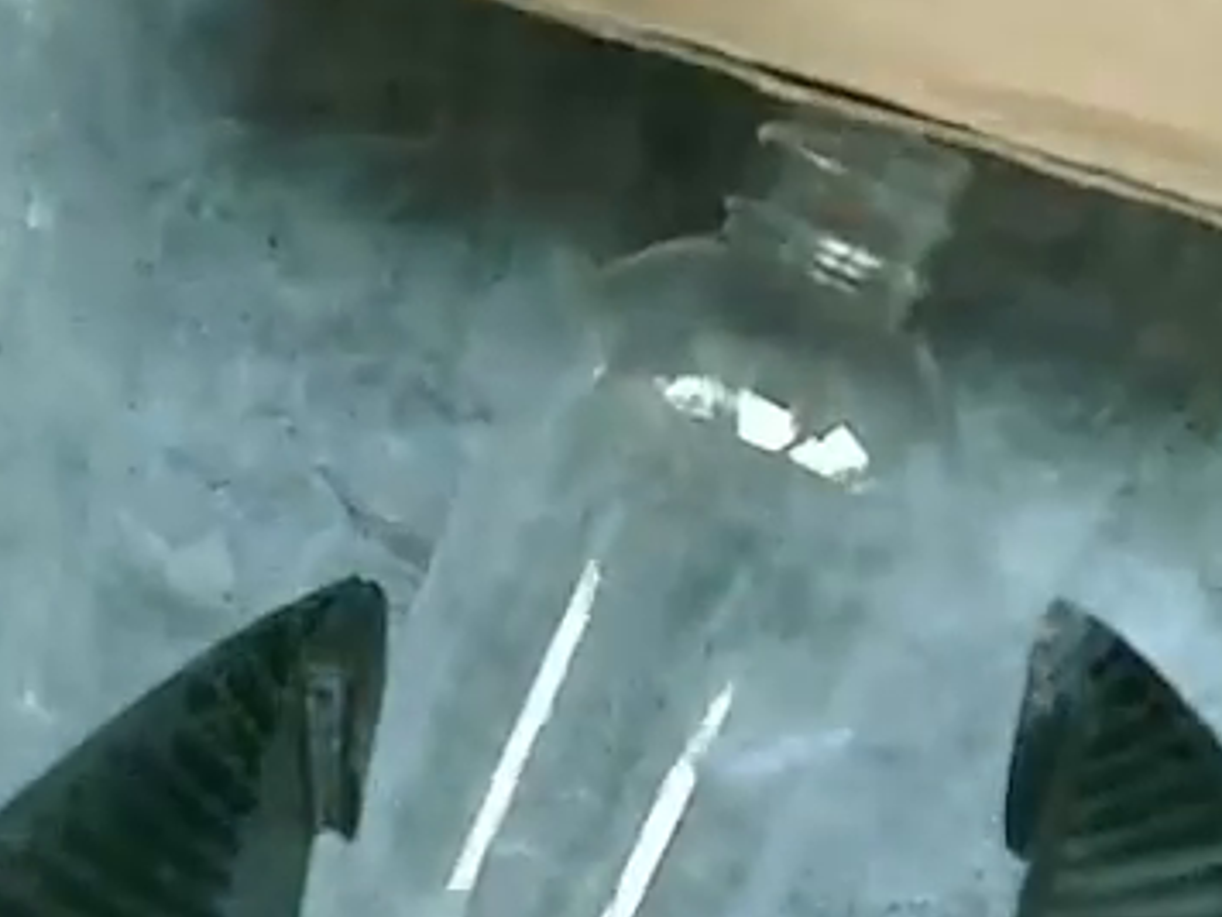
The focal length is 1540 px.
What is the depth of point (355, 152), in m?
0.16
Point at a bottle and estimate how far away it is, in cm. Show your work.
Location: (647, 750)
Opposite edges: (428, 574), (843, 765)
Size in the image = √((843 − 428)² + (765 − 574)²) = 457 px
True size ≈ 4.8 cm
Distance from the camera = focal length × true size ÷ size in the image = 1540 × 4.8 ÷ 457 = 16.2 cm
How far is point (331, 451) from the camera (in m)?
0.16
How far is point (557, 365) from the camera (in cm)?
15.9
